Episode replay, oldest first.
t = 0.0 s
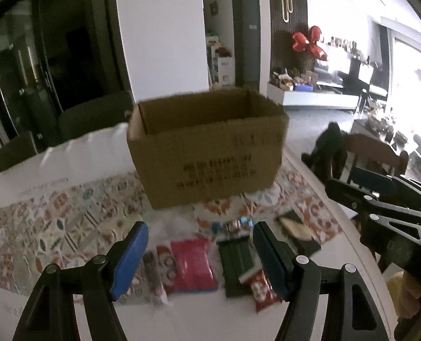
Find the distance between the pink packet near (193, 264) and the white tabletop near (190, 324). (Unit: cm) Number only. 8.7
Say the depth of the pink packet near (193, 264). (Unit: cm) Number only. 21.7
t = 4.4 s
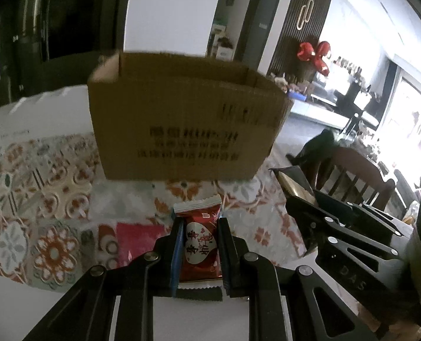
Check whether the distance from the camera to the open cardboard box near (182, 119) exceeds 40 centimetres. No
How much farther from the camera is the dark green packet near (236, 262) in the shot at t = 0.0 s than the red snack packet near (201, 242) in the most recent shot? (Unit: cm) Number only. 11.9
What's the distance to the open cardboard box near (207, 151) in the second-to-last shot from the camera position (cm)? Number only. 24.3
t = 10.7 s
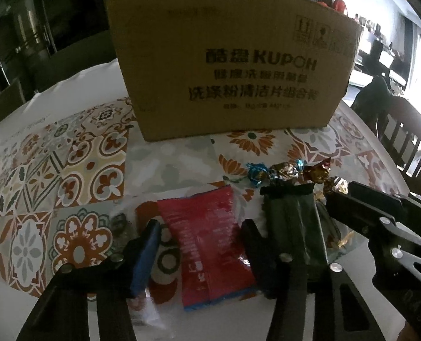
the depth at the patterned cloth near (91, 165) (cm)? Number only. 17.0
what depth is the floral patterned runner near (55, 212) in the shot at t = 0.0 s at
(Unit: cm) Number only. 29.7
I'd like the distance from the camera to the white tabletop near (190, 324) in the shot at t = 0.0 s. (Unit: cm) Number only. 16.8
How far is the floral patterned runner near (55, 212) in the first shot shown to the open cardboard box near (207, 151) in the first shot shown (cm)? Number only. 37.8
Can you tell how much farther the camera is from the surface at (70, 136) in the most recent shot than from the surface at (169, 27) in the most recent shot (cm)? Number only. 11.2
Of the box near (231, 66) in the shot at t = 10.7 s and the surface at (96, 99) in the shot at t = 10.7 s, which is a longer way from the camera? surface at (96, 99) in the shot at t = 10.7 s
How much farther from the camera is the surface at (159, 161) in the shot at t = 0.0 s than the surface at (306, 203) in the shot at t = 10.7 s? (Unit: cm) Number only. 10.4
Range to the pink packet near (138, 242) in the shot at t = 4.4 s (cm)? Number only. 16.8
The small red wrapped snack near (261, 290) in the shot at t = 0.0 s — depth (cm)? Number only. 18.1
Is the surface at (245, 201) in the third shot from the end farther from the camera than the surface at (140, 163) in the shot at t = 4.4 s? Yes
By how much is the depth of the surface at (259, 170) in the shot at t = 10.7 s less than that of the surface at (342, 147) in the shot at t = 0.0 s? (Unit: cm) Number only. 26.0
